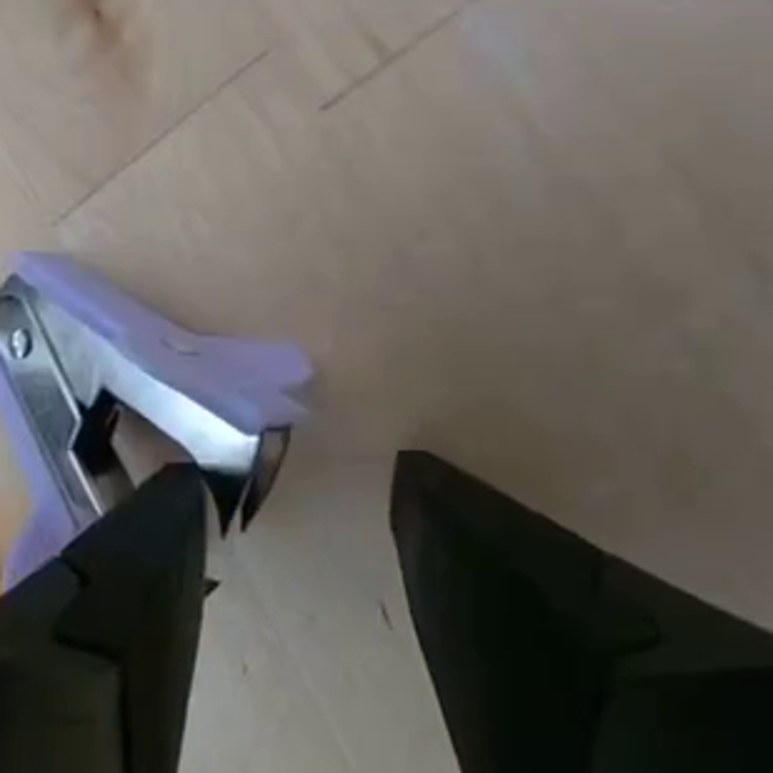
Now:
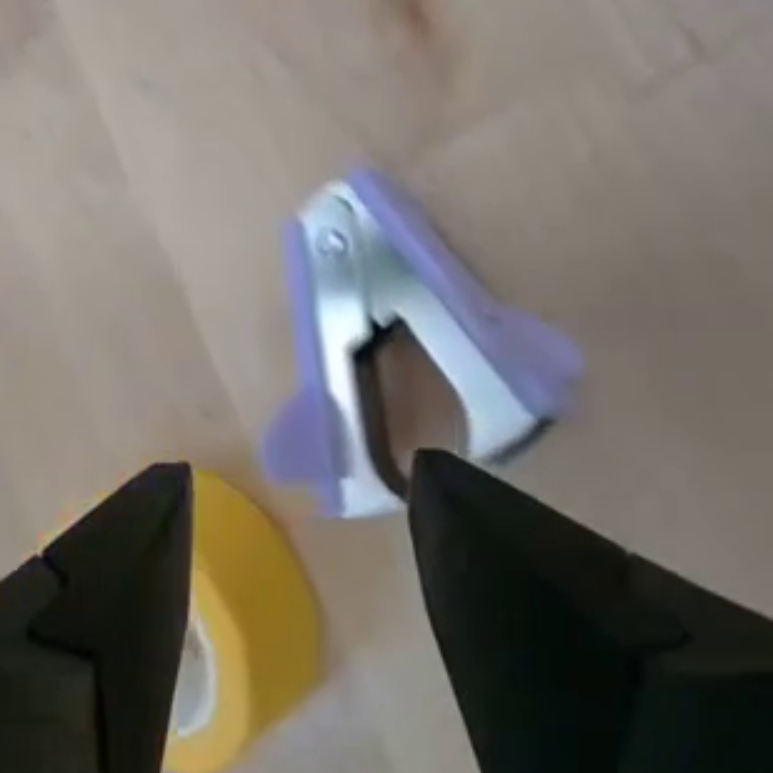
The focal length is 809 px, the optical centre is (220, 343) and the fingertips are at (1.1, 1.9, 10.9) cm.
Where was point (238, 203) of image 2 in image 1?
out of view
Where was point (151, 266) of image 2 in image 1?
out of view
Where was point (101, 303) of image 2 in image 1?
out of view
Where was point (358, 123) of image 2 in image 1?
[51, 137]
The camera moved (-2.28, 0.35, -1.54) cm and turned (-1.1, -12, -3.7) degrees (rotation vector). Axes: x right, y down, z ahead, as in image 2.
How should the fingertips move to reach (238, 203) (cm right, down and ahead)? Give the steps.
Match in image 1: out of view, so can't triangulate
Estimated depth ≈ 16.8 cm
Right of the camera = (x − centre x) × depth ÷ focal length = (238 − 220) × 16.8 ÷ 809 = 0.4 cm
Down from the camera = (y − centre y) × depth ÷ focal length = (203 − 343) × 16.8 ÷ 809 = -2.9 cm
Offset = (right, down, depth) − fingertips = (0.4, -2.9, 16.8) − (1.1, 1.9, 10.9) = (-0.7, -4.8, 5.9) cm
Between the fingers? no
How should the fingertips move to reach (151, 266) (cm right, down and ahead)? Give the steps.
Match in image 1: out of view, so can't triangulate
Estimated depth ≈ 18.8 cm
Right of the camera = (x − centre x) × depth ÷ focal length = (151 − 220) × 18.8 ÷ 809 = -1.6 cm
Down from the camera = (y − centre y) × depth ÷ focal length = (266 − 343) × 18.8 ÷ 809 = -1.8 cm
Offset = (right, down, depth) − fingertips = (-1.6, -1.8, 18.8) − (1.1, 1.9, 10.9) = (-2.7, -3.7, 7.9) cm
Between the fingers? no
